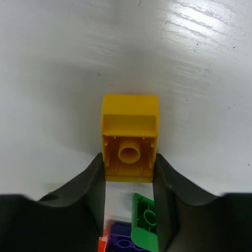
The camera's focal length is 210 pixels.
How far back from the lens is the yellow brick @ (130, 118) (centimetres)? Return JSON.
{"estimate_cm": 11.1}
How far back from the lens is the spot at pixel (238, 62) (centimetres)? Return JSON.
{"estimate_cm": 11.2}
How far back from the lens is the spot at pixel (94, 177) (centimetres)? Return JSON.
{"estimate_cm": 10.0}
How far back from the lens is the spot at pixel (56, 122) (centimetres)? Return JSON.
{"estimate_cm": 13.9}
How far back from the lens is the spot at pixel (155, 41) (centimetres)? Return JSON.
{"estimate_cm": 11.0}
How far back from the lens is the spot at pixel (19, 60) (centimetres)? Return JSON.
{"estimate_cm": 12.0}
